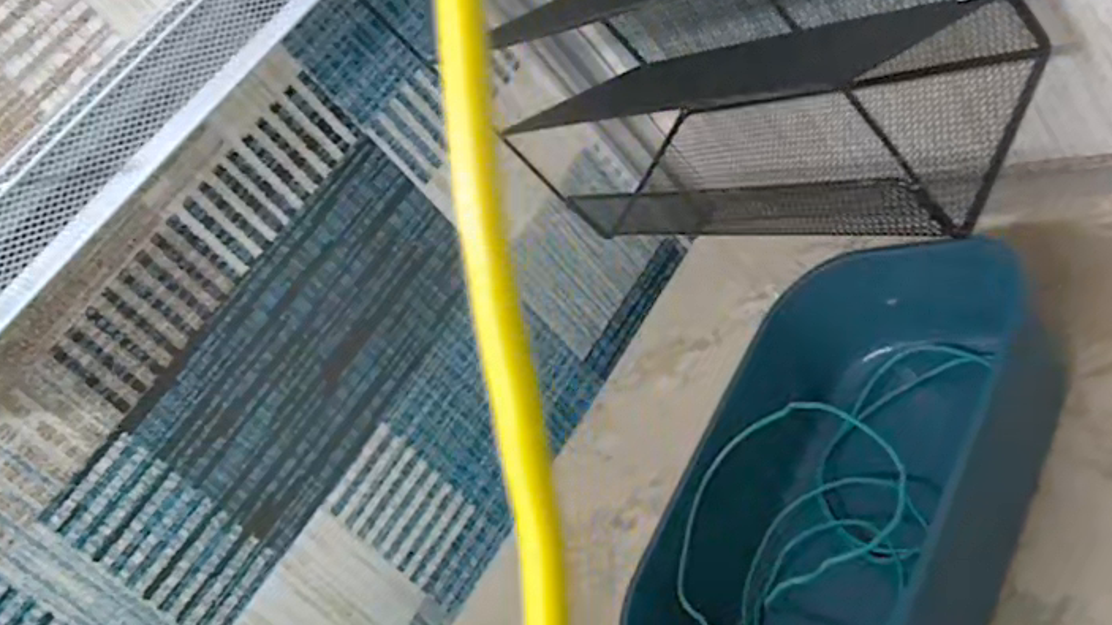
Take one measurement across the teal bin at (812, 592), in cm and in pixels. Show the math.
True size ≈ 16.6 cm
Opposite edges: (706, 436), (1015, 541)
Size in pixels = √((1015 − 706)² + (541 − 436)²) = 326 px
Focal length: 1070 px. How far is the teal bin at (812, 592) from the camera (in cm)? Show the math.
Distance = focal length × true size / size in pixels = 1070 × 16.6 / 326 = 54.5 cm
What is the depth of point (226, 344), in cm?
73.5
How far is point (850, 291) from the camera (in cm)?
59.5
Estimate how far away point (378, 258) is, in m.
0.797
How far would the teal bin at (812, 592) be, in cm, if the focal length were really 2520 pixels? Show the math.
Distance = focal length × true size / size in pixels = 2520 × 16.6 / 326 = 128.3 cm
